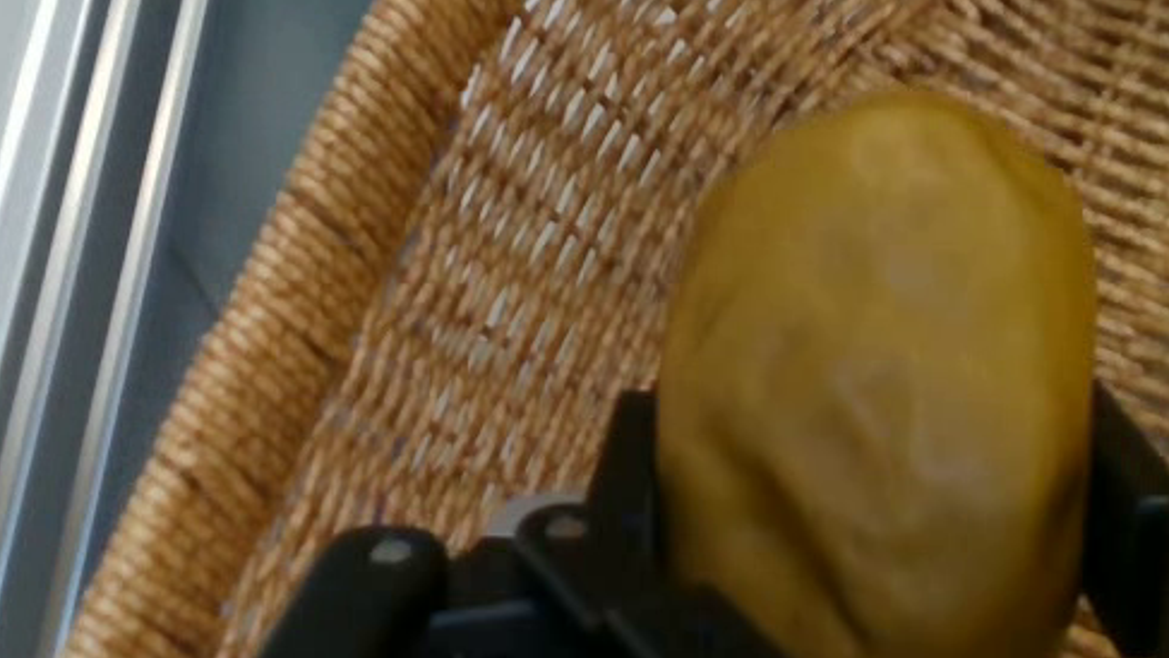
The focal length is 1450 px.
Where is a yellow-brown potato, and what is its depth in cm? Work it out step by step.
Pixel: (879, 356)
Edges: (660, 378), (1087, 394)
Apparent span = √((1087 - 660)² + (394 - 378)²) = 427 px
Real span ≈ 4.6 cm
Distance = focal length × real span / apparent span = 1450 × 4.6 / 427 = 15.6 cm
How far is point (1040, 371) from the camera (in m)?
0.15
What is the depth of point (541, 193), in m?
0.25
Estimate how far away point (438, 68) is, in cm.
22.9
